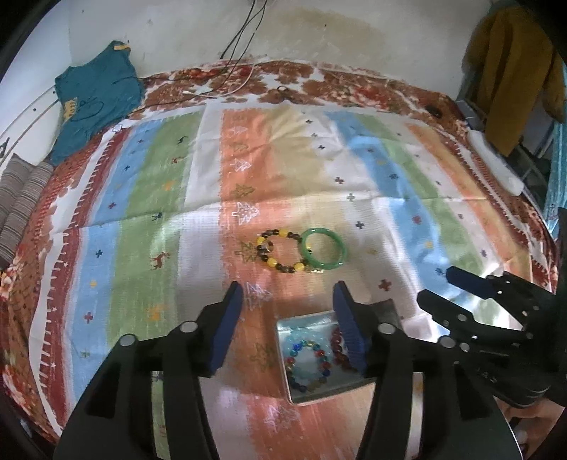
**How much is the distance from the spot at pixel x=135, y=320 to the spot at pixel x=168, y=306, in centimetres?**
5.6 cm

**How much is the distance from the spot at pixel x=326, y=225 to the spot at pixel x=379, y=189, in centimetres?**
16.3 cm

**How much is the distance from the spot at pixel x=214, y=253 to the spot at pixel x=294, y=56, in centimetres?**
92.4 cm

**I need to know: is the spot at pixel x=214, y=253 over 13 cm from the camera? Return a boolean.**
true

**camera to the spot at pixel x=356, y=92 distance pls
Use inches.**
28.3 in

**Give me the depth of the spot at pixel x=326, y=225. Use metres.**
0.359 m

